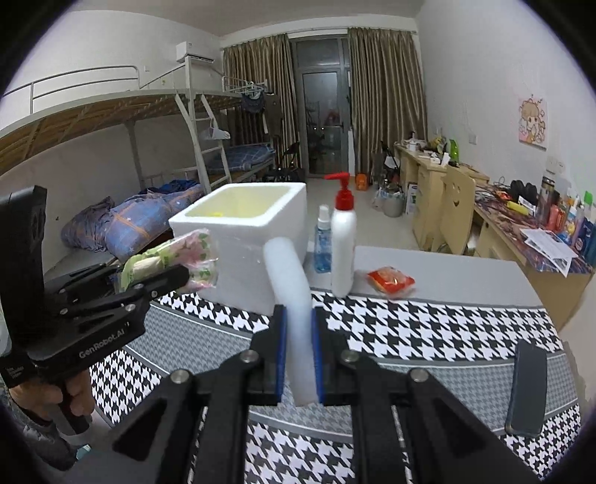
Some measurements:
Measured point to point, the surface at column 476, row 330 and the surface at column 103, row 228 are 181.9 centimeters apart.
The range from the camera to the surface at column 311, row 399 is 10.7 centimeters.
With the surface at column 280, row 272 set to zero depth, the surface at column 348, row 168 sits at 347.7 centimeters.
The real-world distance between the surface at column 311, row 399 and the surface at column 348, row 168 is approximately 391.7 centimeters.
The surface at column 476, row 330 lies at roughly 26.9 centimeters from the camera.
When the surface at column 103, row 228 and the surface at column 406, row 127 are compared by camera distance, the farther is the surface at column 406, row 127.
